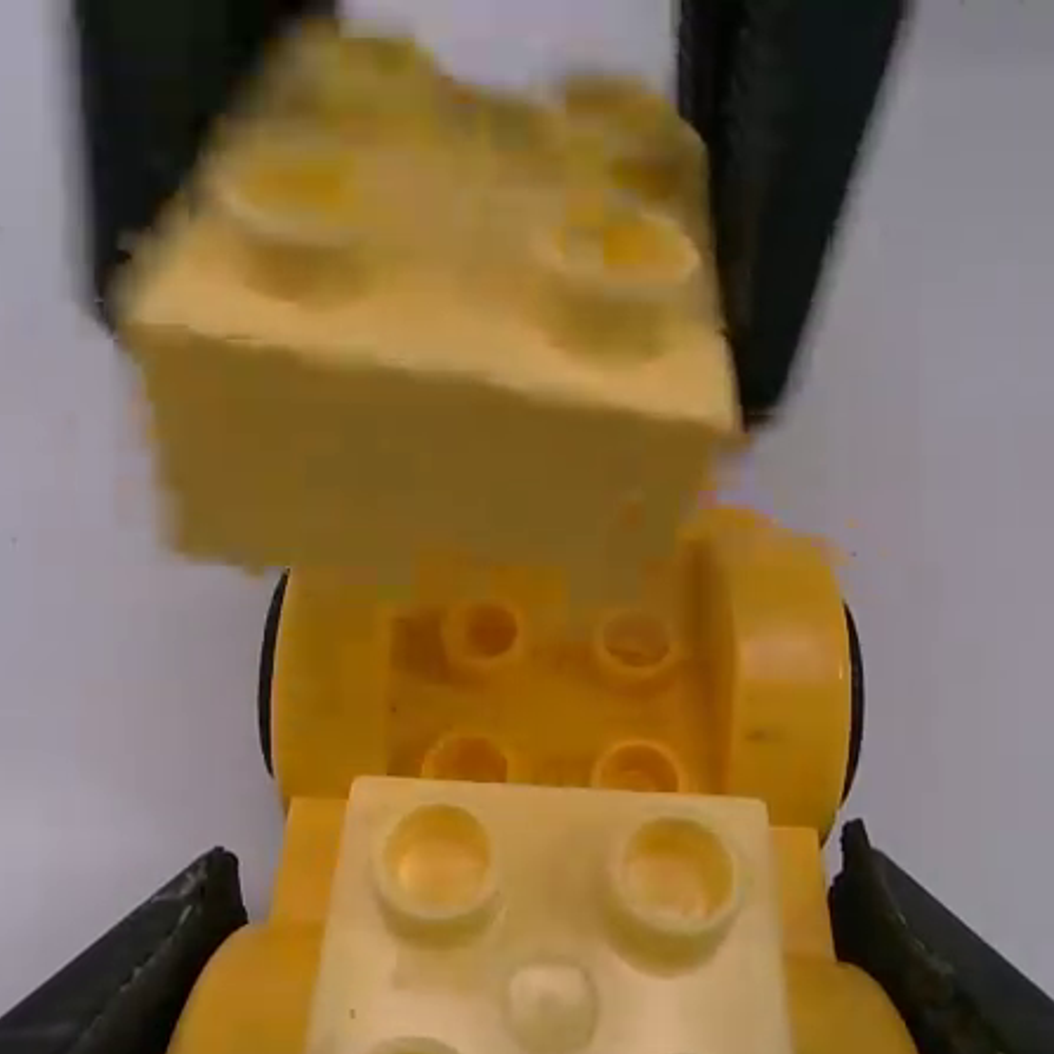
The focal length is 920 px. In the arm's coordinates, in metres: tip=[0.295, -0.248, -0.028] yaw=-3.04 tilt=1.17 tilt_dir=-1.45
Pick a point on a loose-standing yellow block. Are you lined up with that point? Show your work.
Loose-standing yellow block: at (423, 451)
Where the gripper would land if it went straight down: (515, 908)
Gap right in the image ≈ -0.002 m
Gap up in the image ≈ 0.005 m
Image right, in the arm's axes = (cos(yaw), sin(yaw)) = (cos(-3.04), sin(-3.04)) = (-0.995, -0.101)
Image up, in the arm's axes = (-sin(yaw), cos(yaw)) = (0.101, -0.995)
Move = gap right · image right + gap up · image up = -0.002 · (-0.995, -0.101) + 0.005 · (0.101, -0.995) = (0.002, -0.005) m
New position = tip + move = (0.295, -0.248) + (0.002, -0.005) = (0.297, -0.253) m
Distance to move = √(0.002² + (-0.005)²) = 0.005 m
Lined up (within 0.02 m)? 0.005 < 0.02, so yes
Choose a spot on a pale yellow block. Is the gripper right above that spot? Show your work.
Pale yellow block: at (550, 1008)
Where the gripper would land if it went straight down: (515, 908)
Gap right in the image ≈ 0.003 m
Gap up in the image ≈ -0.017 m
Image right, in the arm's axes = (cos(yaw), sin(yaw)) = (cos(-3.04), sin(-3.04)) = (-0.995, -0.101)
Image up, in the arm's axes = (-sin(yaw), cos(yaw)) = (0.101, -0.995)
Move = gap right · image right + gap up · image up = 0.003 · (-0.995, -0.101) + (-0.017) · (0.101, -0.995) = (-0.005, 0.017) m
New position = tip + move = (0.295, -0.248) + (-0.005, 0.017) = (0.290, -0.231) m
Distance to move = √((-0.005)² + 0.017²) = 0.018 m
Lined up (within 0.02 m)? 0.018 < 0.02, so yes
